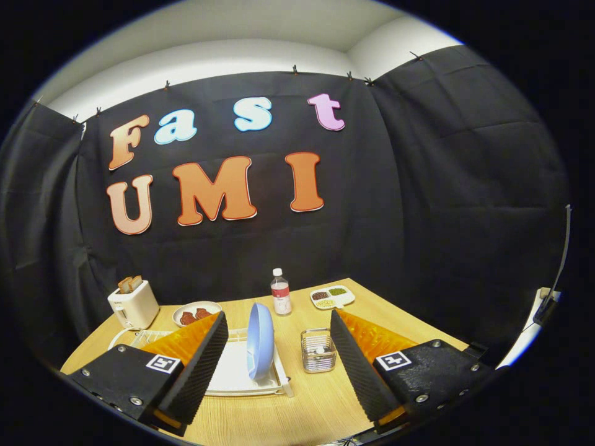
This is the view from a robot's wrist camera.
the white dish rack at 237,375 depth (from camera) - 315 mm
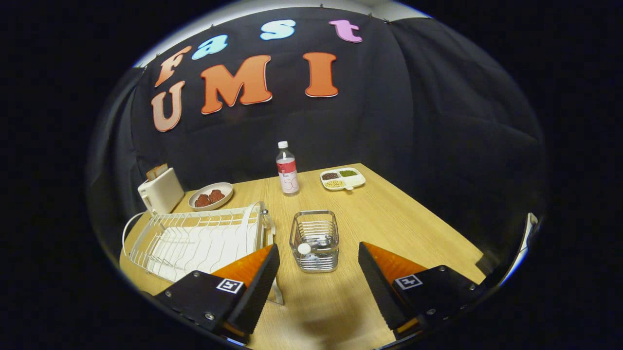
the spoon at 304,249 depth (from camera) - 227 mm
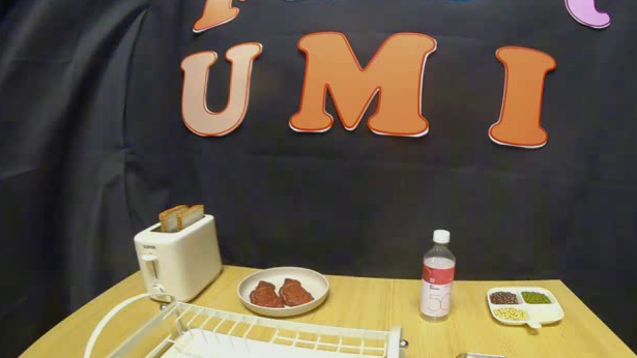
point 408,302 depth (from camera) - 615 mm
